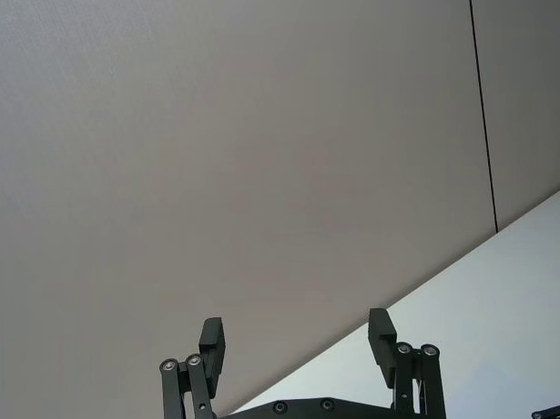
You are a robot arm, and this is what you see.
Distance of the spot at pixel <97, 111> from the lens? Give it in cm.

Somewhere near 26.9 centimetres.

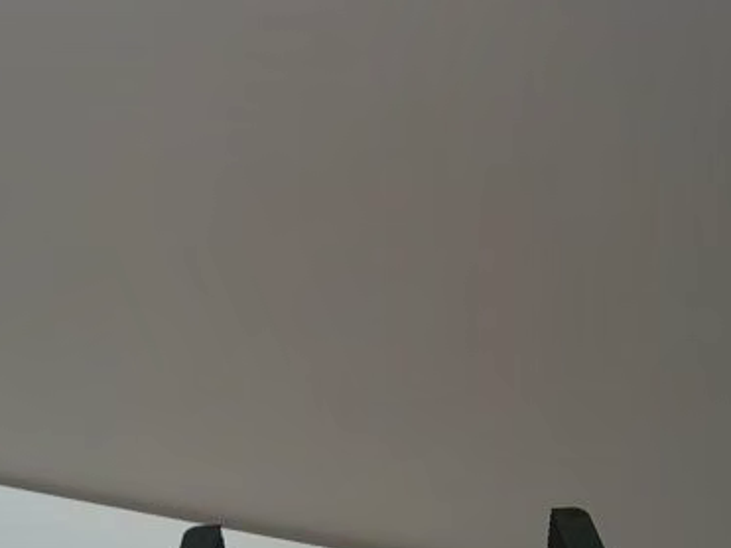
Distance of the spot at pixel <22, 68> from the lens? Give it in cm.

Somewhere near 40.5 centimetres.

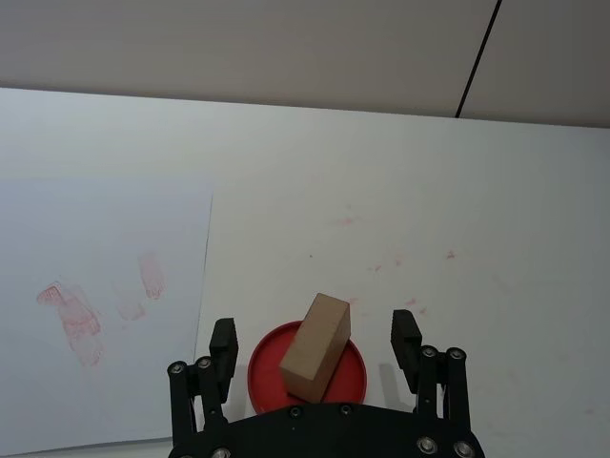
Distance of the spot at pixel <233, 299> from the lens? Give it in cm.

Somewhere near 25.2 centimetres.

